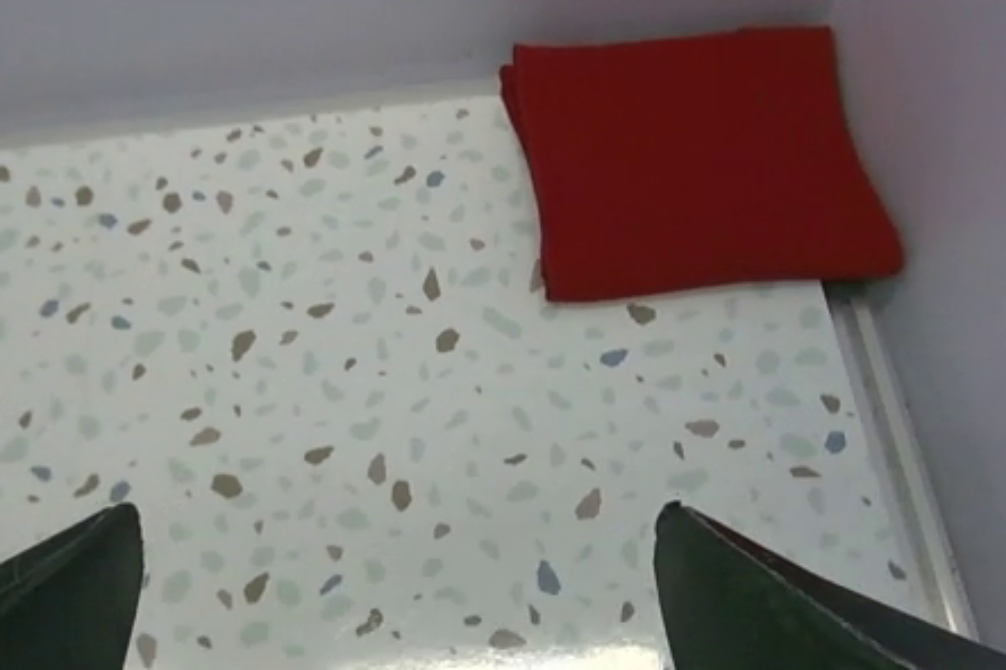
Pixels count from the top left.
The true width of the red cloth is 0.235 m.
The picture puts the red cloth at a depth of 0.623 m.
